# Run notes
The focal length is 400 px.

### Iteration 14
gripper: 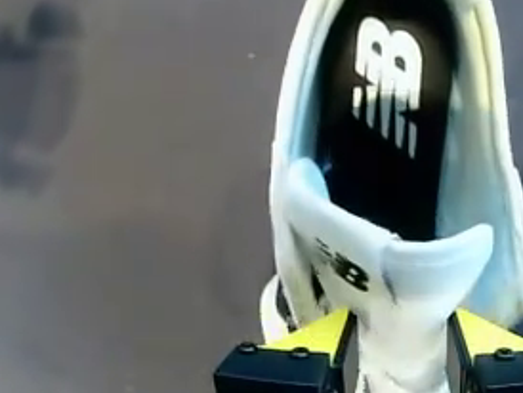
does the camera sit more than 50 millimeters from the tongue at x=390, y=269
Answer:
yes
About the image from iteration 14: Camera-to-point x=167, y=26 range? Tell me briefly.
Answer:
Roughly 226 millimeters from the viewpoint.

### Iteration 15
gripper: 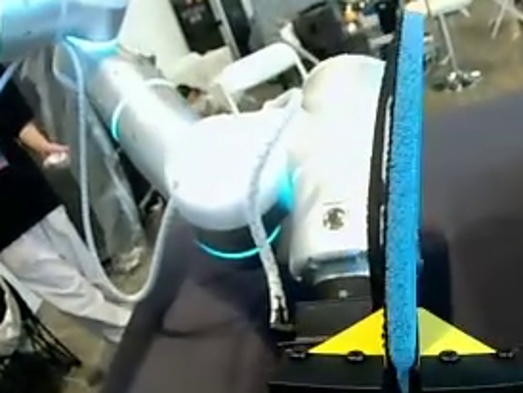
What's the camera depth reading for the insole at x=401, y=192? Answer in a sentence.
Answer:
It's about 90 millimeters away.
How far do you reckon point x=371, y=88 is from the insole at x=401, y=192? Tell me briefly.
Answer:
About 245 millimeters apart.
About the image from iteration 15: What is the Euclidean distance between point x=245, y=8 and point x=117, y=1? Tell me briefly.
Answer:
Around 4635 millimeters, point to point.

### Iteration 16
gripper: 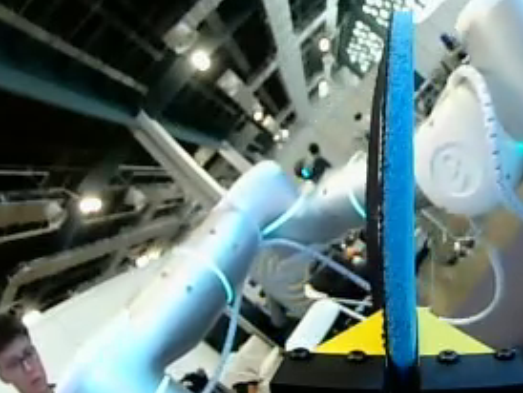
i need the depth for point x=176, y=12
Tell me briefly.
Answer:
Looks like 5949 millimeters.
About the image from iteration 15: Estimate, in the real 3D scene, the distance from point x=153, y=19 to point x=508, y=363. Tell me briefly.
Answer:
approx 4972 millimeters
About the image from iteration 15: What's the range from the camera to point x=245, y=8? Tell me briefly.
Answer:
Close to 4675 millimeters.

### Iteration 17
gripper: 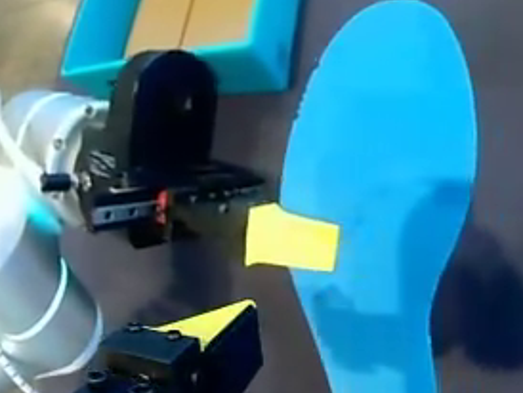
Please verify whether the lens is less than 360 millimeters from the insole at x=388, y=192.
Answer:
yes
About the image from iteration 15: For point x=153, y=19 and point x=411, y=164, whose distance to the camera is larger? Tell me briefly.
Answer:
Looks like point x=153, y=19.

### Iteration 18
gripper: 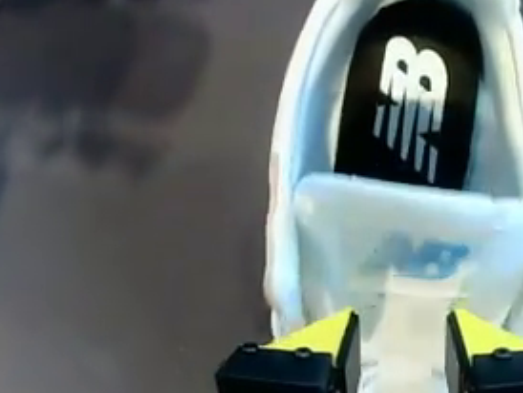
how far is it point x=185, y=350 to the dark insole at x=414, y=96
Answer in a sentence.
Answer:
It's about 201 millimeters.
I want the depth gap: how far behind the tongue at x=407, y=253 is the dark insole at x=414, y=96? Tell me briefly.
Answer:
Around 37 millimeters, I think.
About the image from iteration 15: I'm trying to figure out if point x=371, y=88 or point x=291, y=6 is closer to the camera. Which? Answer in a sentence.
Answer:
Point x=371, y=88 is the nearer one.
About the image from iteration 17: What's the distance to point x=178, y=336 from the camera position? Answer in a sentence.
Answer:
It's about 88 millimeters away.
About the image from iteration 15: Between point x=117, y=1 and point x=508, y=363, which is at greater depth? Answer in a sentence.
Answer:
The more distant is point x=117, y=1.
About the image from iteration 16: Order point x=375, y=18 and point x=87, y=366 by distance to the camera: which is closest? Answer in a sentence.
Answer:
The closer one is point x=87, y=366.
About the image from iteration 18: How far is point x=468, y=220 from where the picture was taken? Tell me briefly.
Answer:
Estimated at 104 millimeters.
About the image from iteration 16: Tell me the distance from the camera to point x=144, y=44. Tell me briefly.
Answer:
Depth: 6155 millimeters.
